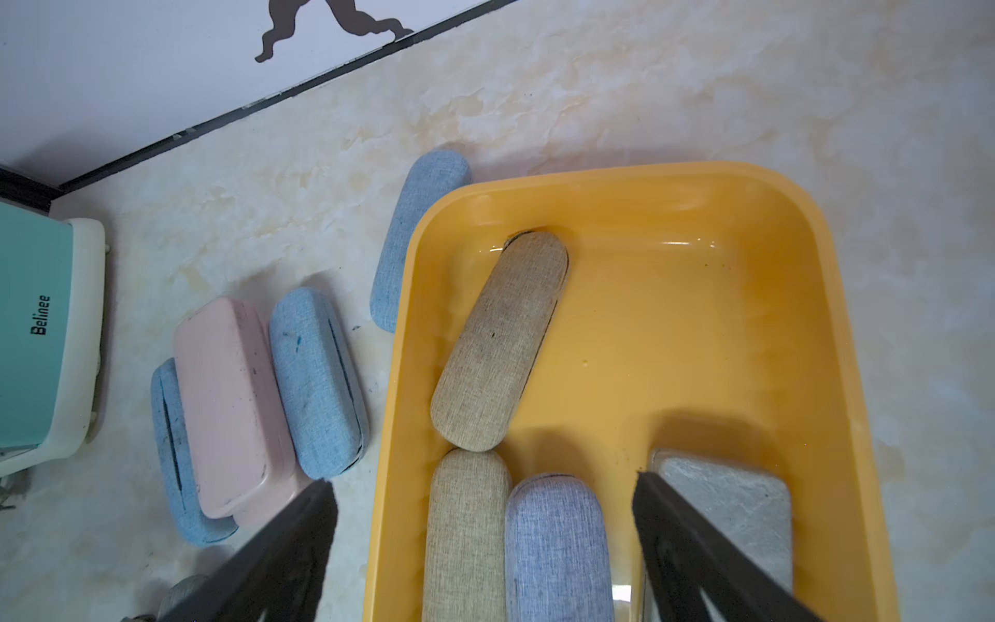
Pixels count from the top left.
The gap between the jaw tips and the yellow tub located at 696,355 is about 215 mm.
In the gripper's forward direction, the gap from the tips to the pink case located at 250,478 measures 117 mm.
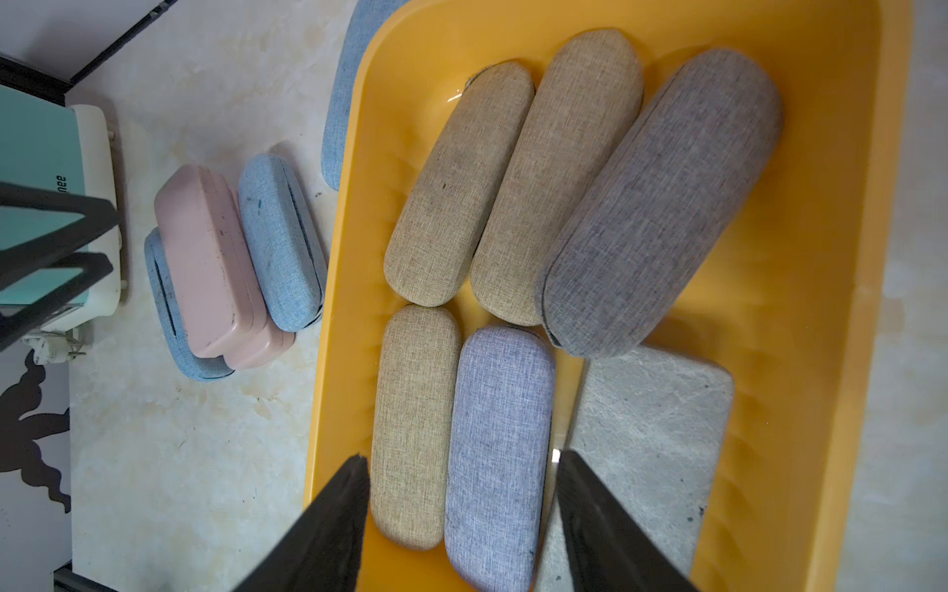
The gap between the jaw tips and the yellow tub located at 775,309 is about 172 mm.
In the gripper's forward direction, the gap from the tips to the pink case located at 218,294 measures 188 mm.
